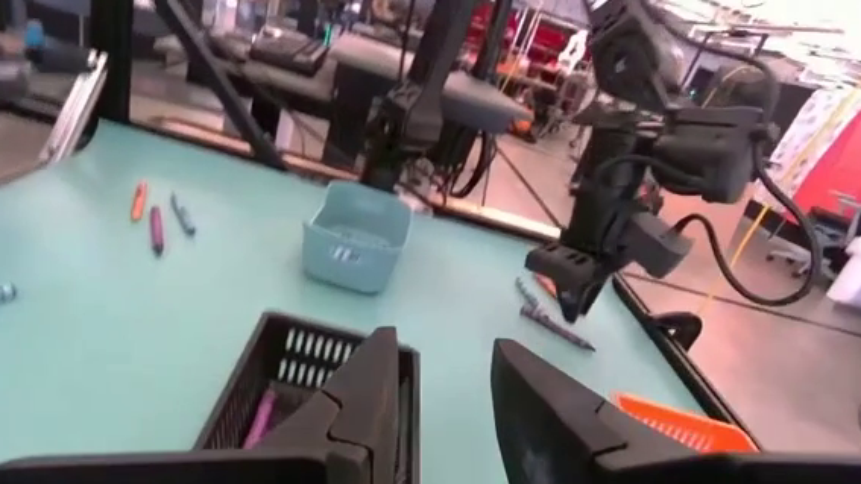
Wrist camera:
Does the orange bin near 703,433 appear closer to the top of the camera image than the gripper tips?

No

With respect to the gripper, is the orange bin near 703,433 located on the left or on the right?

Right

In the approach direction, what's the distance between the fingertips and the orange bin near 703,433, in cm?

21.2 cm

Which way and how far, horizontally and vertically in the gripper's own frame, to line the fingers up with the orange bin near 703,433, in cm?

Right: 21.9 cm; down: 19.0 cm

